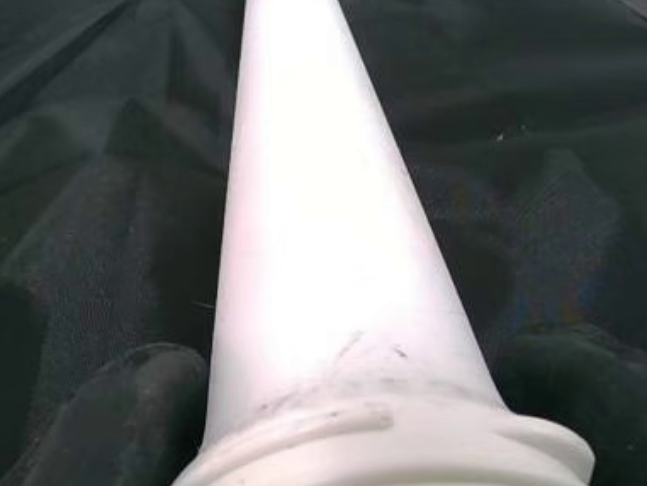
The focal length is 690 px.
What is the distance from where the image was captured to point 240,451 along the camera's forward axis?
0.061m

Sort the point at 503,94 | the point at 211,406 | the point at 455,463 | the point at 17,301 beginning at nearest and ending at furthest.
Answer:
the point at 455,463 → the point at 211,406 → the point at 17,301 → the point at 503,94

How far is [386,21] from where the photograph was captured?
259 mm

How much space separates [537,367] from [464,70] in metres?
0.153

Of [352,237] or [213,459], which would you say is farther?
[352,237]

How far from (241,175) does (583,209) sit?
0.080 meters

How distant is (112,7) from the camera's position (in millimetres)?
276

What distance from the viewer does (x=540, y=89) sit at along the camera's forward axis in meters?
0.205

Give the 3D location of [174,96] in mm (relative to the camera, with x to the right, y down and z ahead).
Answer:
(-47, -46, 219)

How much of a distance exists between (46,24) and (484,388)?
0.818ft

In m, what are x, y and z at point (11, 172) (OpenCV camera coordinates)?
(-0.087, -0.019, 0.190)

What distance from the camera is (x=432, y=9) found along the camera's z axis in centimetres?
26.3

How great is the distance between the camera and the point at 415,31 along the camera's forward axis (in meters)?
0.250

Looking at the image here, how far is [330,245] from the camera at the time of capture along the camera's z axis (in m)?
0.100

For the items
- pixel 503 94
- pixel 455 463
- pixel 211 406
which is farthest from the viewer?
pixel 503 94

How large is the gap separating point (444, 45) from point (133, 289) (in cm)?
14.5

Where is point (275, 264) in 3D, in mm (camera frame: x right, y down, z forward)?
(-7, 3, 99)

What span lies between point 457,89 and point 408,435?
165mm

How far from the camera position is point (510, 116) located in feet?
0.642

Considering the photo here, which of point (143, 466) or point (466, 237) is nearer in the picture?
point (143, 466)

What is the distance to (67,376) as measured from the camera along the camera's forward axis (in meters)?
0.130

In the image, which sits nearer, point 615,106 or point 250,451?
point 250,451

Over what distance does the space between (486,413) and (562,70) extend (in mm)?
172
